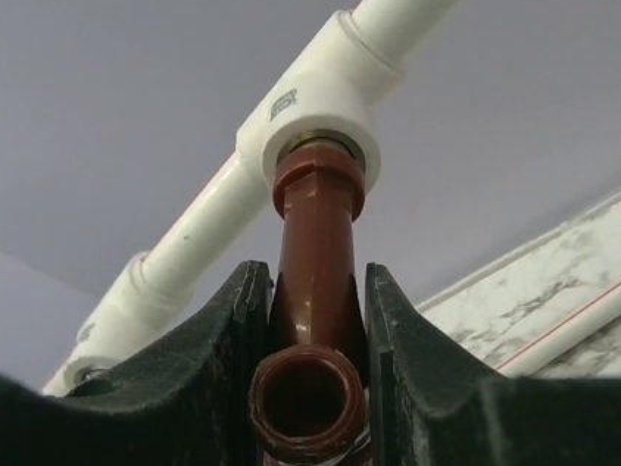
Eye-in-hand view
Given the surface at x=252, y=266 and the surface at x=596, y=332, return the one closer to the camera.
Answer:
The surface at x=252, y=266.
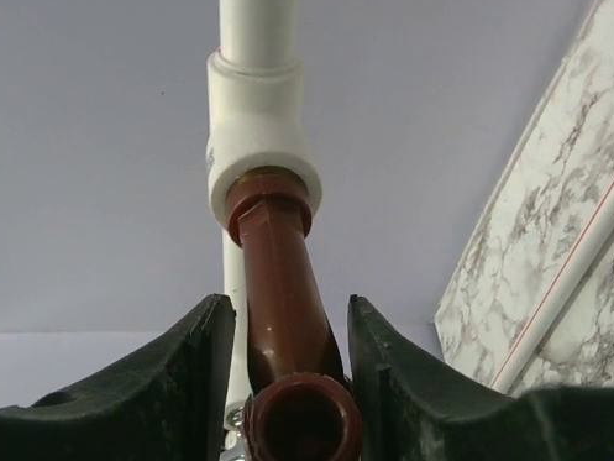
Given the surface at x=193, y=319 and the surface at x=197, y=242, return the one closer to the camera.
Answer:
The surface at x=193, y=319.
